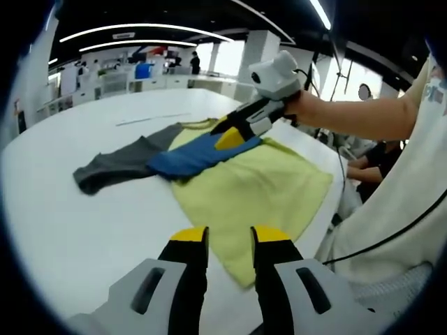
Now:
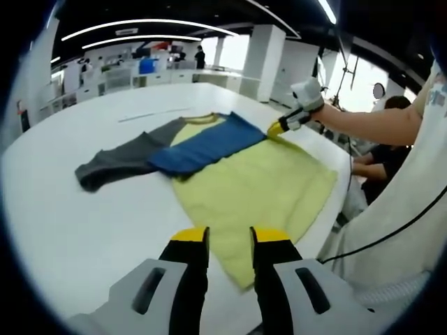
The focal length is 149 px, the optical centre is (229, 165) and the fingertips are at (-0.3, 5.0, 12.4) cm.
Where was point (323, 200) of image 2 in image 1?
[318, 202]
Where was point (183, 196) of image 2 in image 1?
[182, 199]
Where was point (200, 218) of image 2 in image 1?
[199, 220]
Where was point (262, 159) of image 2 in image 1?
[259, 163]
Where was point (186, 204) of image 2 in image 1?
[185, 207]
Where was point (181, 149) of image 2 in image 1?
[179, 153]
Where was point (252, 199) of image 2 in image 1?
[250, 201]
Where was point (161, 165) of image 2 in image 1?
[160, 168]
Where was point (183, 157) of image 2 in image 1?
[181, 161]
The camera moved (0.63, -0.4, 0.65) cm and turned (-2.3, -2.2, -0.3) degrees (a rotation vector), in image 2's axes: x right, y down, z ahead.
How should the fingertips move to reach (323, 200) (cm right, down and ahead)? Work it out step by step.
In image 1: (318, 202)
Lens distortion: too large to triangulate
Depth by eye ≈ 25.9 cm
Right of the camera ≈ 19.5 cm
Down from the camera ≈ 7.4 cm
Offset = (right, down, depth) − fingertips = (19.5, 7.4, 25.9) − (-0.3, 5.0, 12.4) = (19.8, 2.4, 13.5) cm
Between the fingers? no
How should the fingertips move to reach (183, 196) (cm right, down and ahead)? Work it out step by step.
In image 1: (182, 199)
Lens distortion: small
With the camera's turn undone = (182, 199) rotated by (2.3, 2.2, 0.3) degrees = (188, 192)
Parallax in x = 188 − 183 = 5 px, too small to triangulate
Depth by eye ≈ 21.7 cm
Right of the camera ≈ -7.1 cm
Down from the camera ≈ 4.8 cm
Offset = (right, down, depth) − fingertips = (-7.1, 4.8, 21.7) − (-0.3, 5.0, 12.4) = (-6.8, -0.2, 9.3) cm
Between the fingers? no
